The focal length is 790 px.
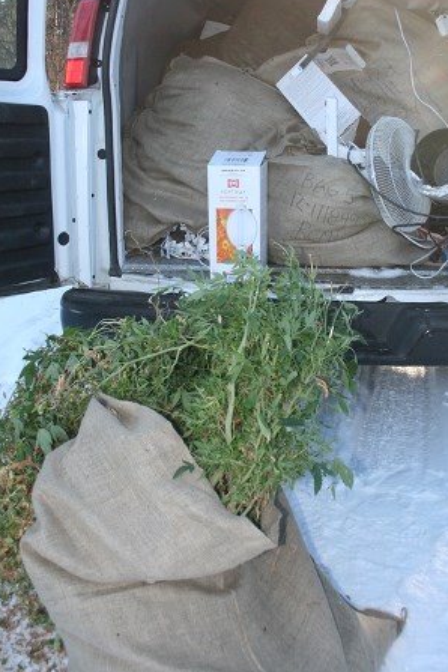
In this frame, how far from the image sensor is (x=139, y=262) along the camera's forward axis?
3552mm

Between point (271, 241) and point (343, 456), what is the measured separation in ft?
3.25

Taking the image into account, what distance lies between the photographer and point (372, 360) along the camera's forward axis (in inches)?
113

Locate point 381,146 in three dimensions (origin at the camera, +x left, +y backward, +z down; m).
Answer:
(-0.68, -3.39, -0.82)

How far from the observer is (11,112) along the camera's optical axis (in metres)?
3.01

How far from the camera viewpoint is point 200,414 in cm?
206

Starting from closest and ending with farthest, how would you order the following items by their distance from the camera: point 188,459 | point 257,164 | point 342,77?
point 188,459 → point 257,164 → point 342,77

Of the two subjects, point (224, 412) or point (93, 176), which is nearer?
point (224, 412)

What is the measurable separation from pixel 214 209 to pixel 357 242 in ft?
2.25

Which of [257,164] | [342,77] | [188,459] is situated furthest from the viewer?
[342,77]

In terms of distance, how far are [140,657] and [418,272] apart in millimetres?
2120

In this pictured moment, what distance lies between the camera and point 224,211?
10.6 ft

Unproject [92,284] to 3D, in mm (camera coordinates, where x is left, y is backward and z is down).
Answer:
(561, -3369, -218)

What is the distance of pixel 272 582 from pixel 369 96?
9.42 feet

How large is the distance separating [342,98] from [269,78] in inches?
23.0

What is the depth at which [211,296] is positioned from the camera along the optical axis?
2167 millimetres

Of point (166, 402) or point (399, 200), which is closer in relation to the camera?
point (166, 402)

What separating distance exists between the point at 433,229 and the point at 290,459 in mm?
1930

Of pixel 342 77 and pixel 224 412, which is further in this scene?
pixel 342 77

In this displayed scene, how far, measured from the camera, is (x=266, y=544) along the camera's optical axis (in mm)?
1903

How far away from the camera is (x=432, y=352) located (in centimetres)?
285

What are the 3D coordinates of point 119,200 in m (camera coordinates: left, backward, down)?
(0.45, -3.40, -0.59)

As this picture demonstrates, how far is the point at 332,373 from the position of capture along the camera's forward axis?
7.34ft
